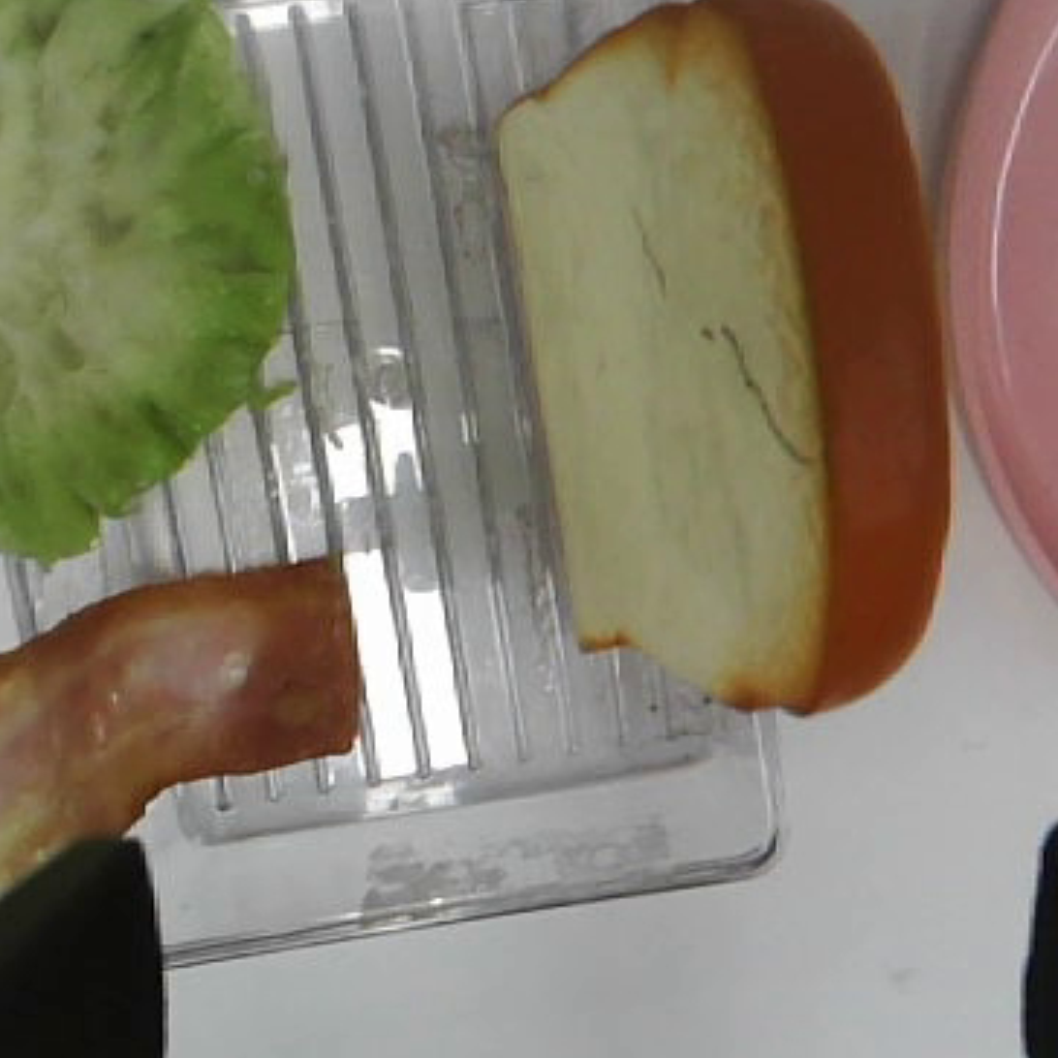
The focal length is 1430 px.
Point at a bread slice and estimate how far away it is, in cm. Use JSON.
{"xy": [716, 213], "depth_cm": 18.7}
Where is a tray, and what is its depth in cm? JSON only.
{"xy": [527, 771], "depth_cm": 31.3}
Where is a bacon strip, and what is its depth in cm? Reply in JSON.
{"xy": [36, 748], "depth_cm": 25.0}
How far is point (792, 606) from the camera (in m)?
0.19
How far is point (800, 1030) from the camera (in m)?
0.32
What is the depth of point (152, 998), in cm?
11.8
